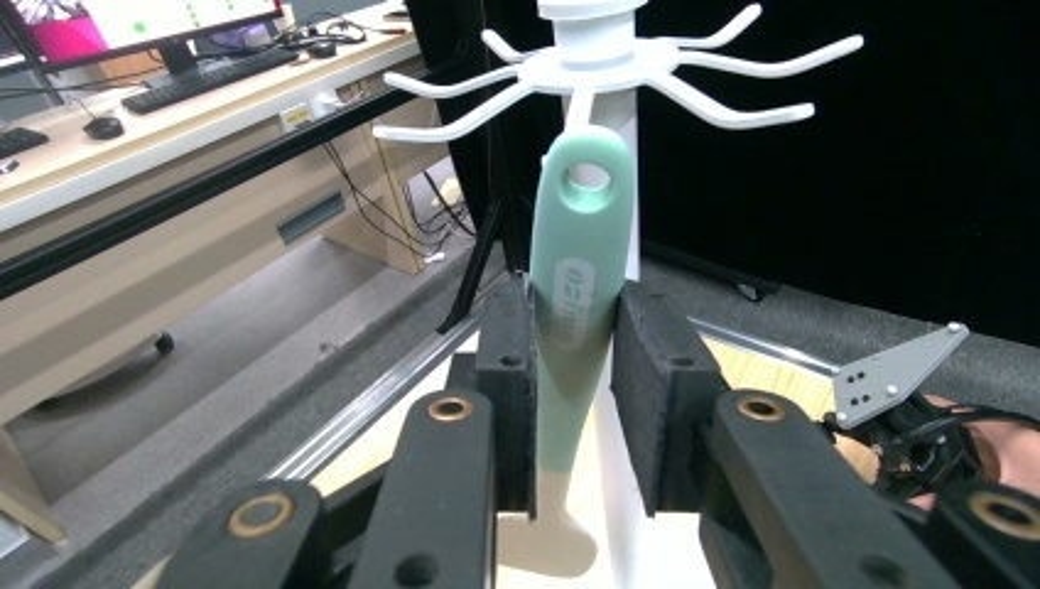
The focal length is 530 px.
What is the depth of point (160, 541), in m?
1.180
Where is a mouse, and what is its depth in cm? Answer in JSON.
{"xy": [101, 128], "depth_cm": 112.4}
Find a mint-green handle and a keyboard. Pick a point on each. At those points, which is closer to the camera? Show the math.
Mint-green handle: pixel (582, 214), depth ≈ 9.2 cm
Keyboard: pixel (192, 84), depth ≈ 134.0 cm
Comparison: 9.2 < 134.0
Closer to the camera: mint-green handle
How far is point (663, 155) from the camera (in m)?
1.353
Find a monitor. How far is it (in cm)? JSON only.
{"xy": [77, 30], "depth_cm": 125.4}
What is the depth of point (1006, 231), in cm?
101.0
